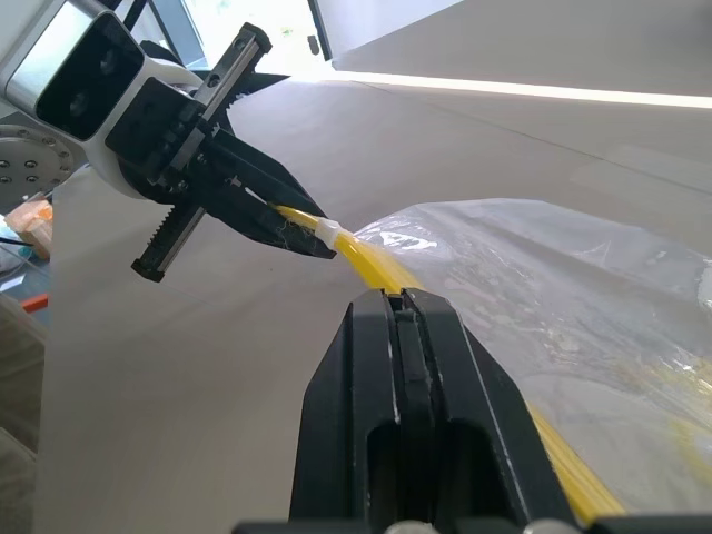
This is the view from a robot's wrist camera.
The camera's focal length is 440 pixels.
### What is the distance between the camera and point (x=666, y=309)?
The distance between the camera and point (x=666, y=309) comes out to 19.8cm.

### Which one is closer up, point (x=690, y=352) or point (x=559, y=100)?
Between point (x=690, y=352) and point (x=559, y=100), the lens is nearest to point (x=690, y=352).

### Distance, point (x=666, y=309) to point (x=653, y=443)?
Measured point to point, point (x=666, y=309) and point (x=653, y=443) are 6.7cm apart.

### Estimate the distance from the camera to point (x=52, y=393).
The distance between the lens and point (x=52, y=393) is 27.0cm.

